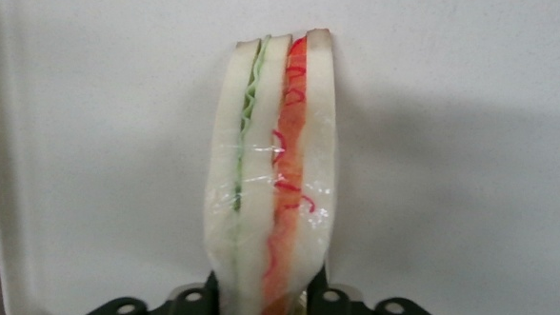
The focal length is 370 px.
How far up or down in the gripper frame must the TCP shift to be aligned with the sandwich at x=275, y=181?
4.7 centimeters up
I need to line up with the cream tray at x=470, y=154. How far sideways?
10.0 centimeters right
To get my fingers lined up with the sandwich at x=275, y=181, which way and how far do I move sideways?
0.3 centimeters right
